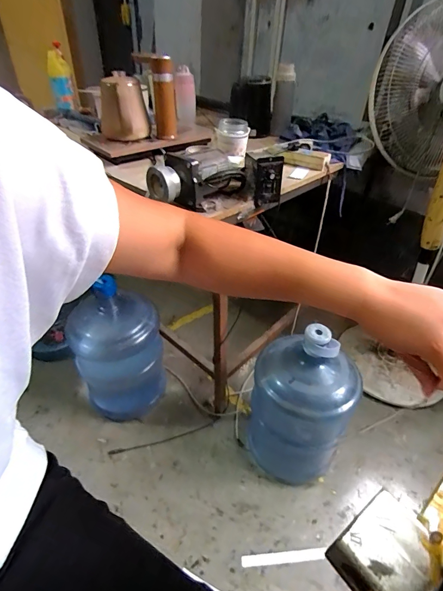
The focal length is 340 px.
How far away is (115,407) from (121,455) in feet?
0.480

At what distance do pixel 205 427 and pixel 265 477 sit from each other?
228 mm

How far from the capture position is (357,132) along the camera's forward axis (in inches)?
40.59

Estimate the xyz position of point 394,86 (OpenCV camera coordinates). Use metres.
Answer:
(0.470, -0.566, 0.910)

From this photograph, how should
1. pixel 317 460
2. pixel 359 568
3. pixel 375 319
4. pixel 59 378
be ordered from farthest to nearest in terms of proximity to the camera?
pixel 59 378
pixel 317 460
pixel 375 319
pixel 359 568

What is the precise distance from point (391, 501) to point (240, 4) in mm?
1845

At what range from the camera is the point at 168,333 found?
1.130 m

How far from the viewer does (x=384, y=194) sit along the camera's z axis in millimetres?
1306

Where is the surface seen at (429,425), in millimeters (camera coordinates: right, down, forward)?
(643, 402, 1036)

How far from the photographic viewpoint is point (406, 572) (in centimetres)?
20.8

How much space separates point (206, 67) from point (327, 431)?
171.3 centimetres

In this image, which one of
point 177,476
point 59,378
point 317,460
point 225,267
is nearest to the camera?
point 225,267

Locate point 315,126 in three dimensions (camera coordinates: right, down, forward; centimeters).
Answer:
(30.4, -54.5, 108.0)

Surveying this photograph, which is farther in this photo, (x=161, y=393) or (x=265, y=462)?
(x=161, y=393)

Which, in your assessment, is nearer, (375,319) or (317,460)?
(375,319)

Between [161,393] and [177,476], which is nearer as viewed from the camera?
[177,476]

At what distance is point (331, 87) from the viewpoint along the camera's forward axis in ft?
4.680

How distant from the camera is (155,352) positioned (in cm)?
110.6

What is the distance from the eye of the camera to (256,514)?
85.6 cm

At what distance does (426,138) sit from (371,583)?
102.1 centimetres

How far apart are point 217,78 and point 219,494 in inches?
69.35

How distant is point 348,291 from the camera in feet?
1.097

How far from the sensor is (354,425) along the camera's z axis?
107.7 centimetres
